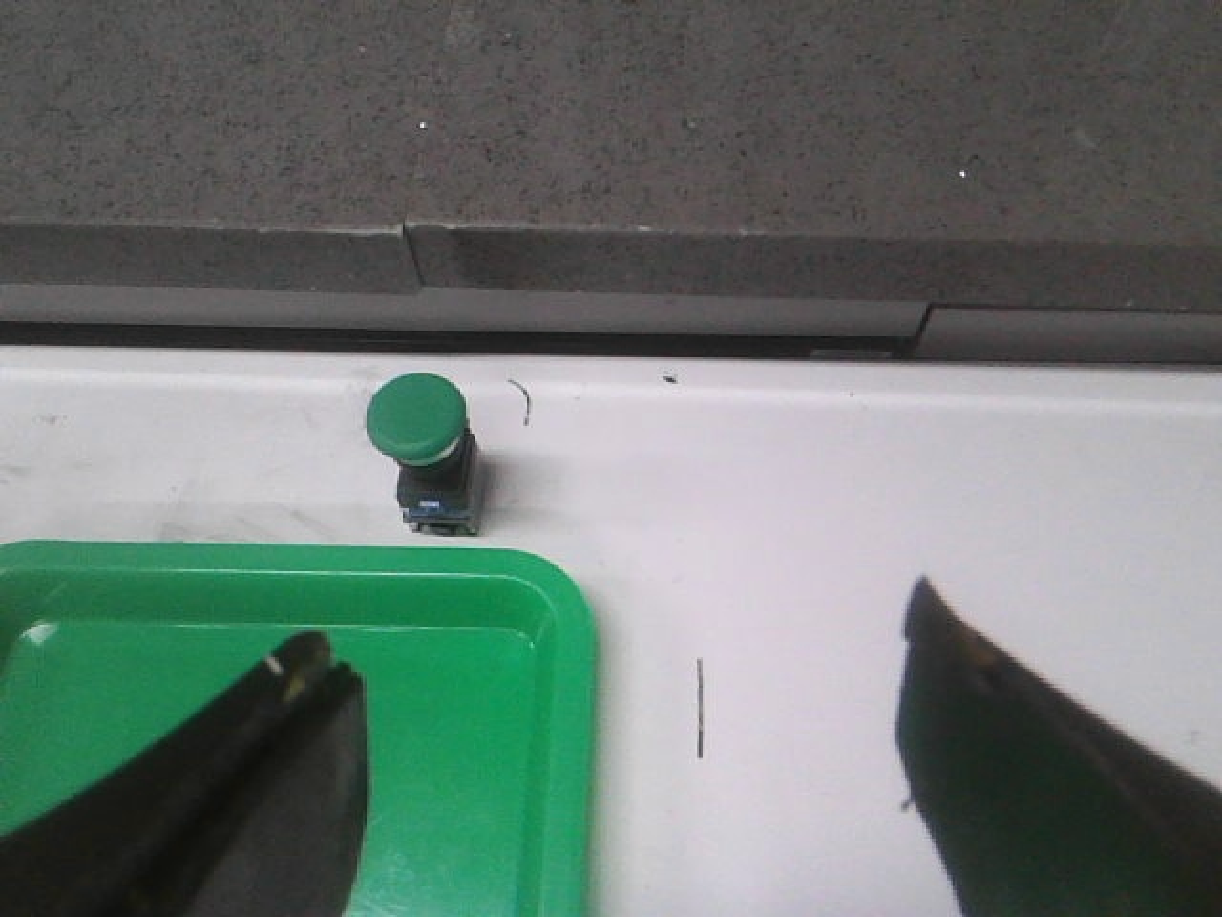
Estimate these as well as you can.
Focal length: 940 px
**Question:** What's the actual width across the green button?
a: 56 millimeters
b: 23 millimeters
c: 36 millimeters
**Answer:** c

**Question:** Camera-to-green tray range?
a: 117 millimeters
b: 381 millimeters
c: 211 millimeters
**Answer:** b

**Question:** At what distance from the camera does the green button appear?
a: 787 millimeters
b: 526 millimeters
c: 1177 millimeters
d: 352 millimeters
**Answer:** d

